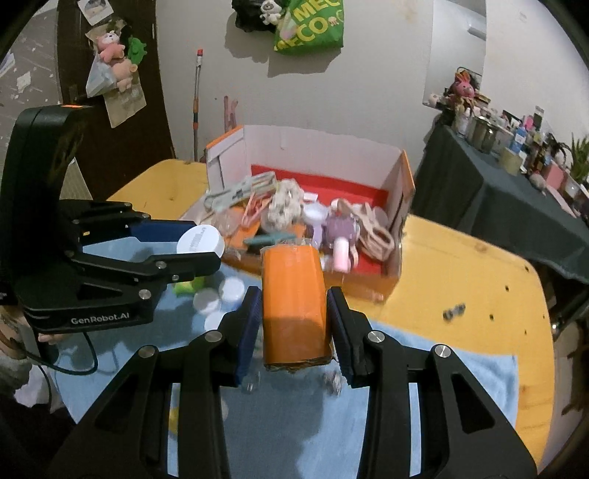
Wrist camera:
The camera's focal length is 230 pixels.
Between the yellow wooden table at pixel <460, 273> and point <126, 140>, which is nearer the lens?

the yellow wooden table at pixel <460, 273>

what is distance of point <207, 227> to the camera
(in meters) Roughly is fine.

0.17 meters

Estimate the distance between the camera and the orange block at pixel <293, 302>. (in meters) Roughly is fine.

0.11 meters

